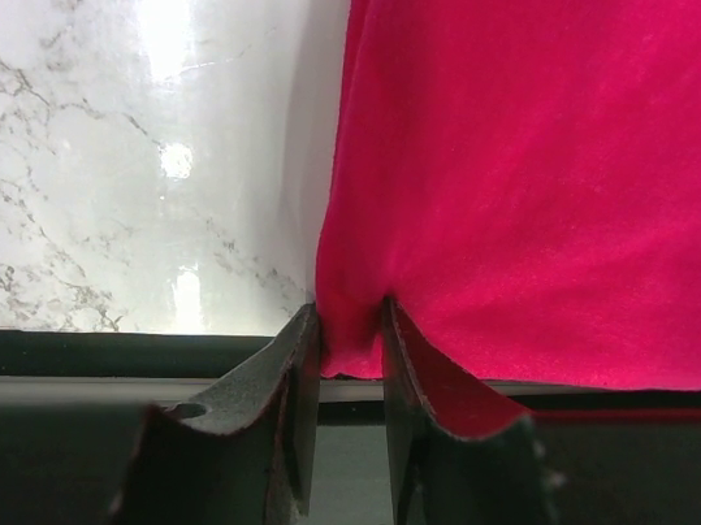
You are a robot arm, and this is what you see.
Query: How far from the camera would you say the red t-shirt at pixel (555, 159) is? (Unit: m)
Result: 0.124
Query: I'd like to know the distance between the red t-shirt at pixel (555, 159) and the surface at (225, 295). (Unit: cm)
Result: 9.5
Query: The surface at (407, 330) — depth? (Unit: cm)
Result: 12.0
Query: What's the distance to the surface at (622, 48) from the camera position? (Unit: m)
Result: 0.110
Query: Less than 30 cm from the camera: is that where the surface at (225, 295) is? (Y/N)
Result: Y
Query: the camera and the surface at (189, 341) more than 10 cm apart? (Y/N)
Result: Y
